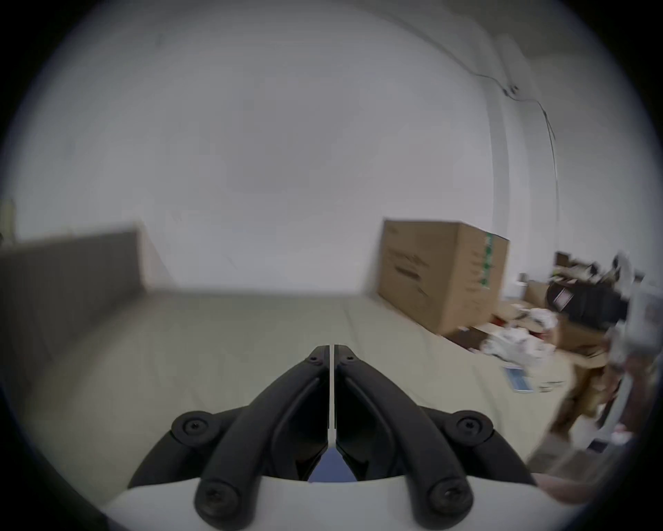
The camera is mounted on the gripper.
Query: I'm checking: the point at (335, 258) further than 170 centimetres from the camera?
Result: nope
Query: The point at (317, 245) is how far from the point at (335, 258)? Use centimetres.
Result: 13.6 centimetres
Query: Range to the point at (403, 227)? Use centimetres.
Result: 105.4 centimetres
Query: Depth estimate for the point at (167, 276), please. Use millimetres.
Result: 899 millimetres
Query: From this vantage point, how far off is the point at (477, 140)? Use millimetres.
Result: 1357 millimetres
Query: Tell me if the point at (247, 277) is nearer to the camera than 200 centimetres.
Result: yep
